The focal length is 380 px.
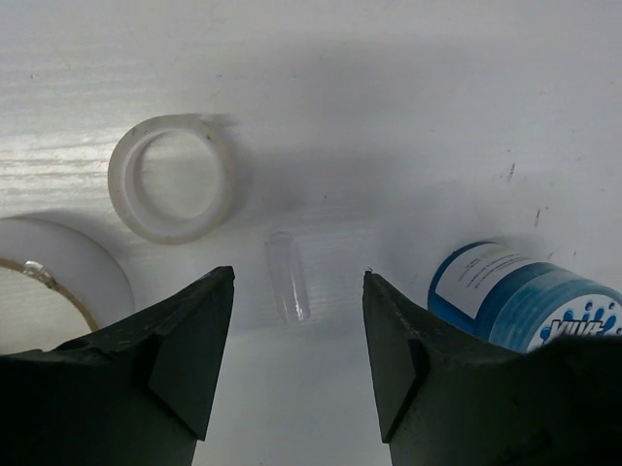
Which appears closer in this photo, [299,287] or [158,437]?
[158,437]

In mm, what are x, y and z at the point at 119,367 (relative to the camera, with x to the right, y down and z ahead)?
(-32, 22, 64)

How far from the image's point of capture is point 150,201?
0.169 metres

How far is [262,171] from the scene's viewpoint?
0.180 meters

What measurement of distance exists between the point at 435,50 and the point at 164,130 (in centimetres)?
13.4

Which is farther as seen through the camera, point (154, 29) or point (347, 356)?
point (347, 356)

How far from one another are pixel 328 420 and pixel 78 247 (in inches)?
6.47

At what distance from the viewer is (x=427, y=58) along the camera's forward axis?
186 mm

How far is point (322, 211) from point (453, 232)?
3.10 inches

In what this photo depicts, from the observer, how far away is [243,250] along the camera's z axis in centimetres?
18.7

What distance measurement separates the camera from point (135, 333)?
83mm

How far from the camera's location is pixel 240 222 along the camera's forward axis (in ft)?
0.601

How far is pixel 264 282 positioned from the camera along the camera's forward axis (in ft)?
0.635

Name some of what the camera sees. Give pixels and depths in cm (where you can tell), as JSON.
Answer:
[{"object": "clear tape ring", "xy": [176, 177]}, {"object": "blue-white tub", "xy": [515, 297], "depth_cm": 16.8}, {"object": "short clear tube", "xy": [289, 276]}]

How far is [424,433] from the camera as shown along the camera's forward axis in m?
0.072

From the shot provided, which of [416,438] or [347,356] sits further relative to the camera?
[347,356]

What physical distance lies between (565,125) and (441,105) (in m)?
0.082

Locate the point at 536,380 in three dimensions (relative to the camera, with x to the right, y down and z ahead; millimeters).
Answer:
(24, 15, 40)
